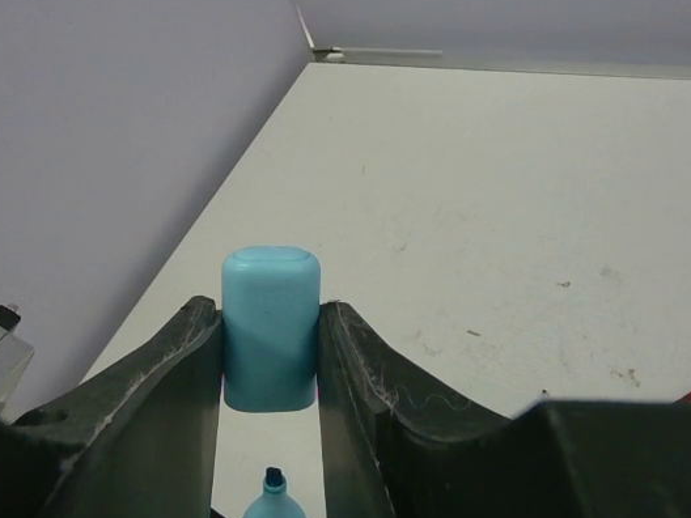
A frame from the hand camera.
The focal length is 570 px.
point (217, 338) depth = 118 mm
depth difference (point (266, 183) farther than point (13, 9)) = 240 mm
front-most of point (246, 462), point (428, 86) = Point (246, 462)
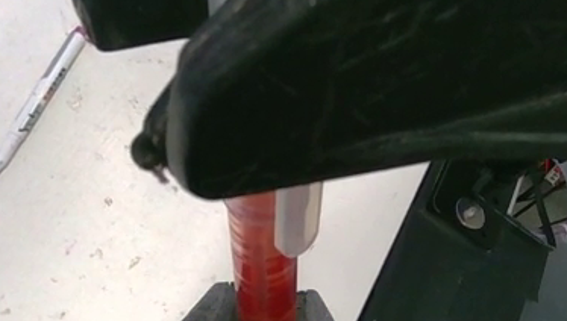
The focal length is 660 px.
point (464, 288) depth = 526 mm
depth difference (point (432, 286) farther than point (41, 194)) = 94 mm
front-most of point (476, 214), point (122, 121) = Point (122, 121)
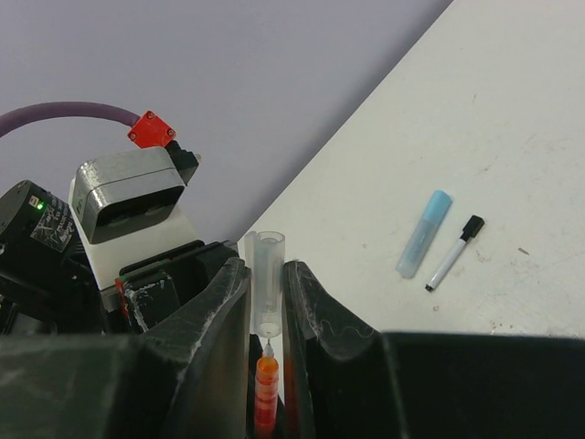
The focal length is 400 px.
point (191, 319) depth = 86 mm
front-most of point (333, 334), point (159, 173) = Point (333, 334)
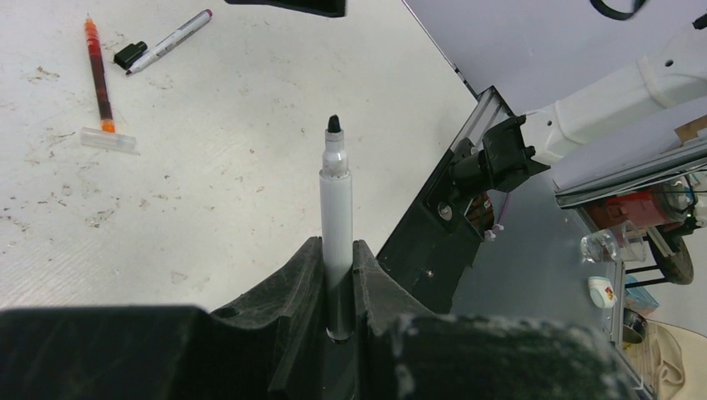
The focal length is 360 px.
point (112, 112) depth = 328 mm
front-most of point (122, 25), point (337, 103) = Point (122, 25)
